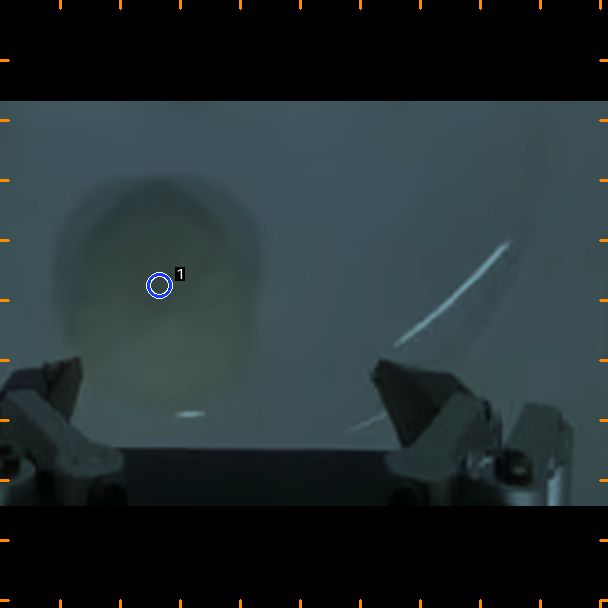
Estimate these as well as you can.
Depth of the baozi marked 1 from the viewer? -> 34 cm.
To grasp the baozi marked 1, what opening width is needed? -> 9 cm.
